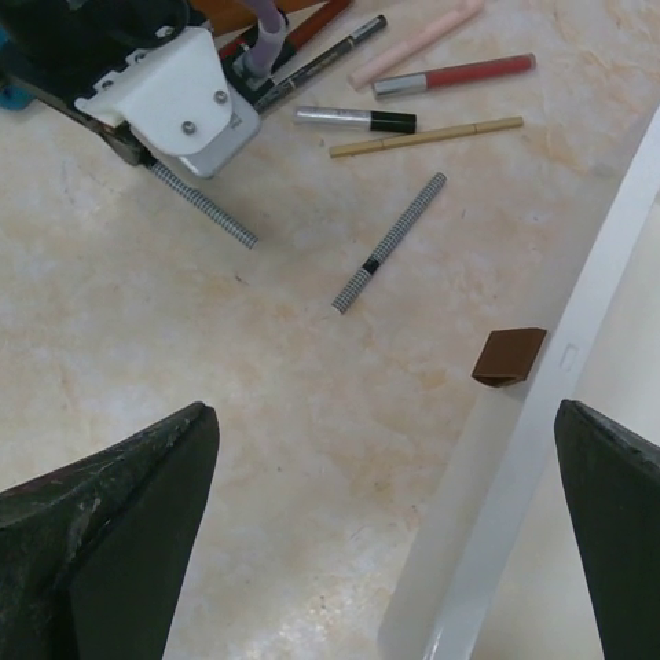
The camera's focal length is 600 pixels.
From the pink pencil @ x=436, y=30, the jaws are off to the left as seen in the photo.
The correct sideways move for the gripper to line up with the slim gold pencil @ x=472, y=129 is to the right.
